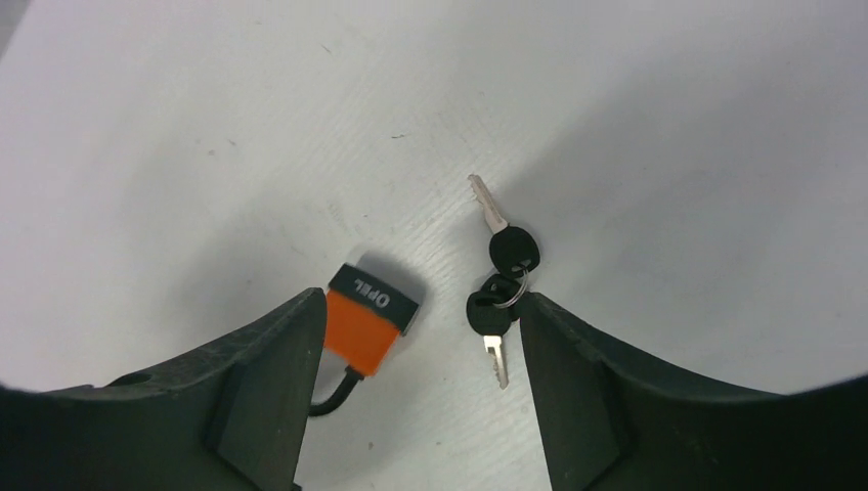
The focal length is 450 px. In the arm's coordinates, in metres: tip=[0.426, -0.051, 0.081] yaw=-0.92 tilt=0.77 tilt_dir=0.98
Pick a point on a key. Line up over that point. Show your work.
Key: pixel (489, 319)
Where the gripper would land: (472, 257)
Error right in the image ~ 0.012 m
Error up in the image ~ -0.029 m
Image right, in the arm's axes = (cos(yaw), sin(yaw)) = (cos(-0.92), sin(-0.92)) = (0.606, -0.796)
Image up, in the arm's axes = (-sin(yaw), cos(yaw)) = (0.796, 0.606)
Move = error right * image right + error up * image up = 0.012 * (0.606, -0.796) + (-0.029) * (0.796, 0.606) = (-0.016, -0.027) m
Goal = tip + move = (0.426, -0.051) + (-0.016, -0.027) = (0.410, -0.078) m
Length of the move = sqrt((-0.016)**2 + (-0.027)**2) = 0.031 m
Lined up to begin with (within 0.02 m)? 0.031 >= 0.02, so no
